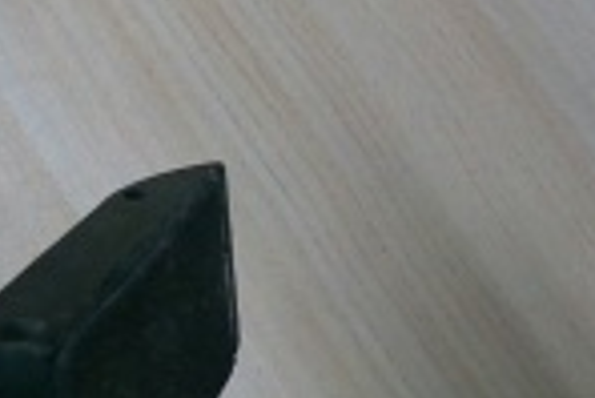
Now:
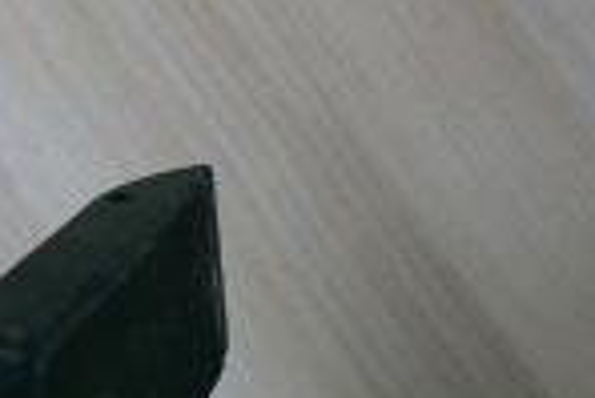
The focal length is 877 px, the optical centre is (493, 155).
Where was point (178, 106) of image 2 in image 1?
[234, 160]
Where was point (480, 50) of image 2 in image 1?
[507, 113]
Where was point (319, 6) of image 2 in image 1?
[363, 71]
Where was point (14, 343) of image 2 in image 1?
on the gripper
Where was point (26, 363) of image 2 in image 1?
on the gripper
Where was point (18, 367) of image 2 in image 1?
on the gripper
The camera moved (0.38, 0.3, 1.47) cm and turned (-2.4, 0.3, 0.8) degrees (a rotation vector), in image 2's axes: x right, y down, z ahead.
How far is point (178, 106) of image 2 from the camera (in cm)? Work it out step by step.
In image 1: (234, 160)
Lens distortion: small
Without the rotation = (234, 160) rotated by (2.4, -0.3, -0.8) degrees = (229, 127)
Parallax in x = 229 - 178 = 51 px
Pixels from centre = 229 - 493 = -264 px
Depth = (focal length * move right - pixels from centre * move ahead) / parallax = (877 * 0.38 - (-264) * 1.47) / 51 = (333.26 - (-388.08)) / 51 = 721.34 / 51 = 14.1 cm
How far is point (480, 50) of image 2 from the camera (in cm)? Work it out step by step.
In image 1: (507, 113)
Lens distortion: small
Without the rotation = (507, 113) rotated by (2.4, -0.3, -0.8) degrees = (502, 76)
Parallax in y = 76 - 50 = 26 px
Pixels from centre = 76 - 155 = -79 px
Depth = (focal length * move down - pixels from centre * move ahead) / parallax = (877 * 0.3 - (-79) * 1.47) / 26 = (263.1 - (-116.13)) / 26 = 379.23 / 26 = 14.6 cm
